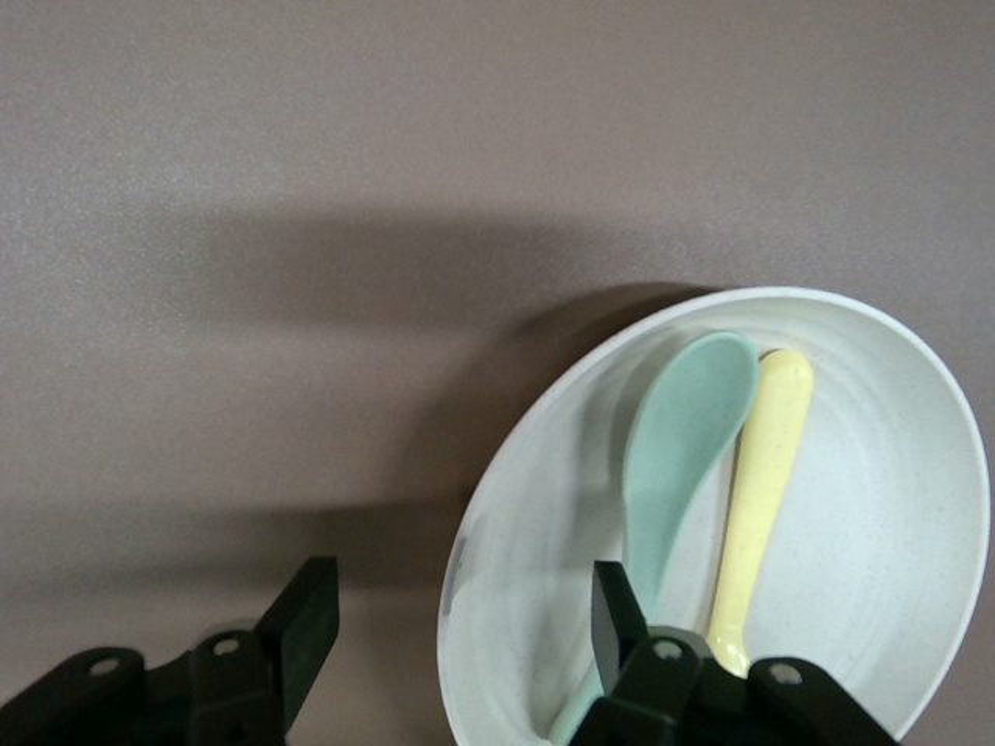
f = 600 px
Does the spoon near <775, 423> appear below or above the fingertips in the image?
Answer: above
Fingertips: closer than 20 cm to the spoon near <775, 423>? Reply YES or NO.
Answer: YES
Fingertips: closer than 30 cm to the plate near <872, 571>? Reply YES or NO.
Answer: YES
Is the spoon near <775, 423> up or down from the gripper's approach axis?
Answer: up
